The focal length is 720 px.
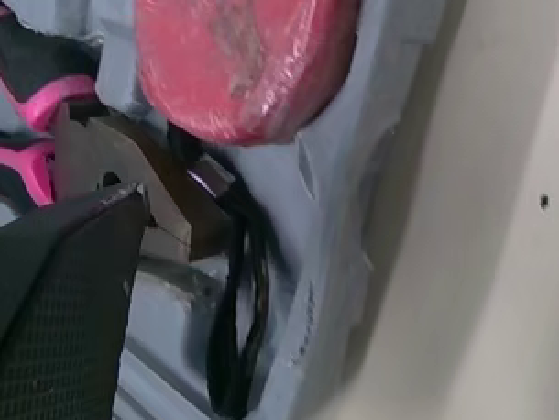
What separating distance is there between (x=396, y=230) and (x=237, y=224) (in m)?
0.034

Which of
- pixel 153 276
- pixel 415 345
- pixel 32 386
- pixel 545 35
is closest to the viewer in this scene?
pixel 32 386

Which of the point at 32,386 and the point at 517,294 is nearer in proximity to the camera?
the point at 32,386

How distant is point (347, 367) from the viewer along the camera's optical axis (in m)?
0.143

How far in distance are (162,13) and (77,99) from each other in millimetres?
47

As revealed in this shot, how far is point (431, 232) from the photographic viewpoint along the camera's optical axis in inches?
4.97

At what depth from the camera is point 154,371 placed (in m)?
0.158

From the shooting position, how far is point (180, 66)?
137 mm

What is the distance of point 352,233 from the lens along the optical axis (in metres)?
0.124

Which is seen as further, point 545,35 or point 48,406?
point 545,35

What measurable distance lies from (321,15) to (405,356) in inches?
2.50

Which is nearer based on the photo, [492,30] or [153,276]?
[492,30]

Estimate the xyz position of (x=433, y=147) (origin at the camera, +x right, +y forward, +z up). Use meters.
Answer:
(0.027, 0.124, 0.011)

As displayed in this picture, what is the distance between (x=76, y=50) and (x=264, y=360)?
0.093 metres

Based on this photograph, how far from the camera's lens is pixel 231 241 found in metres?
0.148

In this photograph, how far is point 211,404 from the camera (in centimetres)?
14.7

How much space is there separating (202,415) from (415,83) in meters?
0.077

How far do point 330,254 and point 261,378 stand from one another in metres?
0.038

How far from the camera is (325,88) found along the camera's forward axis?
0.385 ft

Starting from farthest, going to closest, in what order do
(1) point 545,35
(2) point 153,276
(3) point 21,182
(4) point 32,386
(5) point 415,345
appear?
1. (3) point 21,182
2. (2) point 153,276
3. (5) point 415,345
4. (1) point 545,35
5. (4) point 32,386

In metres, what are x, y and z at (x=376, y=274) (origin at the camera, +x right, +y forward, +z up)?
(0.018, 0.135, -0.012)

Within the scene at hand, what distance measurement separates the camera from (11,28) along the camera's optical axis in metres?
0.190

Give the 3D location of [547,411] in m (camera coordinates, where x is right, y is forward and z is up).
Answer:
(0.042, 0.114, -0.032)
